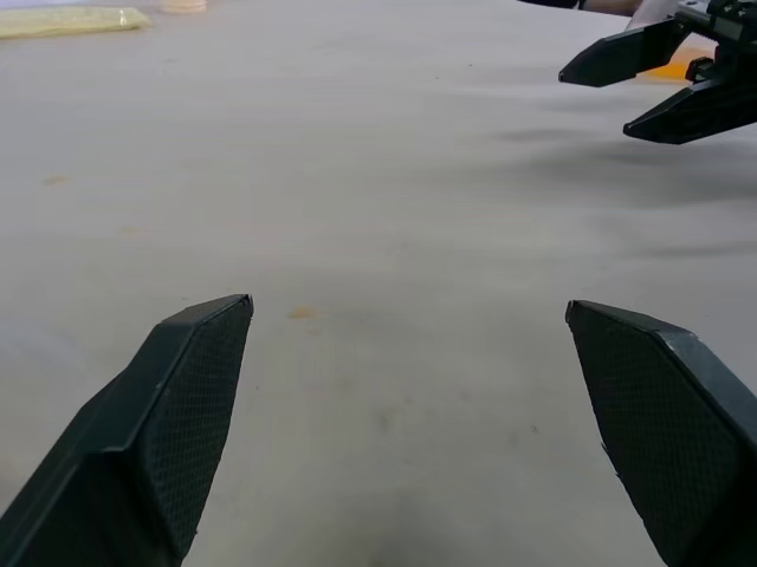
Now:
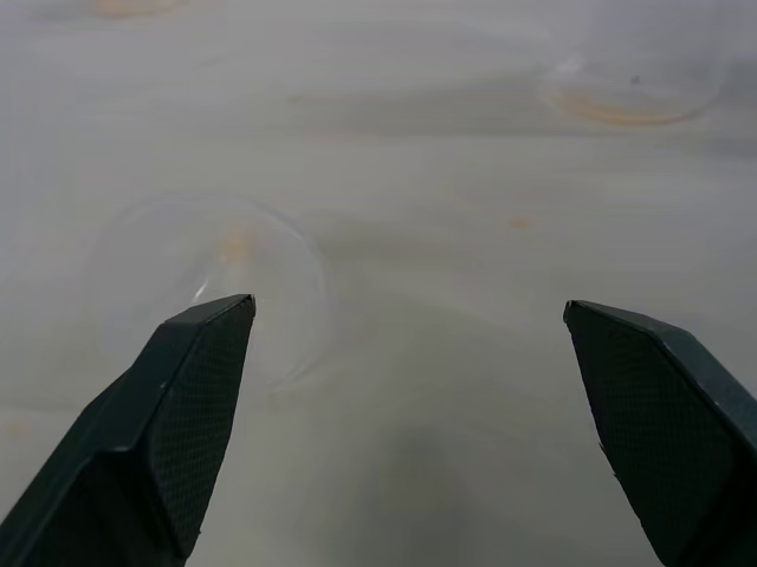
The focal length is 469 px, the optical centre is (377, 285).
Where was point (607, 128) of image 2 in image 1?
[388, 186]
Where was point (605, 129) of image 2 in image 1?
[385, 187]
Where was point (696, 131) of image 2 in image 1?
[466, 187]
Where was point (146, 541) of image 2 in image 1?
on the gripper
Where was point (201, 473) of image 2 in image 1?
on the gripper
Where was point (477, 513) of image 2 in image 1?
out of view
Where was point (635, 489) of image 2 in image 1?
on the gripper
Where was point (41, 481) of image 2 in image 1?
on the gripper
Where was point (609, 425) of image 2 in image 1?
on the gripper
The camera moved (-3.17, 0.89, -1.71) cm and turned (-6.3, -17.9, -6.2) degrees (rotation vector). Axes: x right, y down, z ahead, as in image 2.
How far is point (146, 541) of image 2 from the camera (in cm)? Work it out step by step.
Same point in image 1: it moves with the camera, so can't triangulate
Estimated depth ≈ 6.1 cm
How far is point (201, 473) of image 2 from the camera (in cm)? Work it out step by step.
Same point in image 1: it moves with the camera, so can't triangulate
Estimated depth ≈ 7.2 cm
